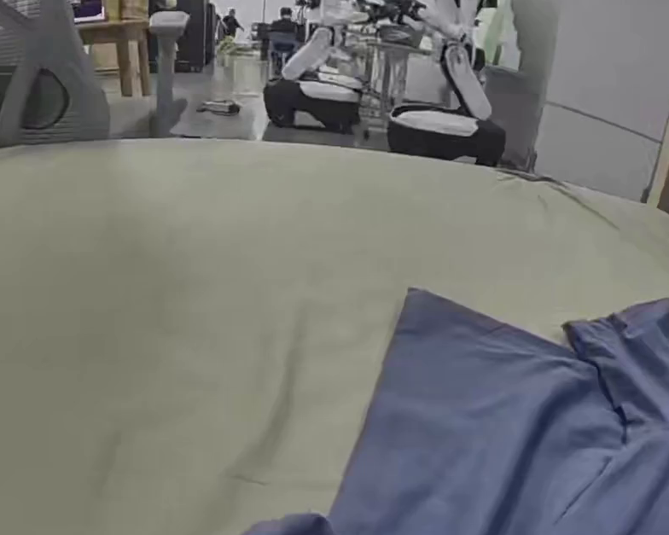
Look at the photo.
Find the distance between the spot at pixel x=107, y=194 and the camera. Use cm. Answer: around 59.0 centimeters
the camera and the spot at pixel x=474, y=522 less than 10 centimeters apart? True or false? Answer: false
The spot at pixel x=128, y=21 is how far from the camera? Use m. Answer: around 1.459 meters
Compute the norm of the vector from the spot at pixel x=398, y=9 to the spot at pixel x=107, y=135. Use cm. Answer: around 228.3 centimeters
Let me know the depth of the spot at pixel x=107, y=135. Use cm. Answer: around 95.3 centimeters
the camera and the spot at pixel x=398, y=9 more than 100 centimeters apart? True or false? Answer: true
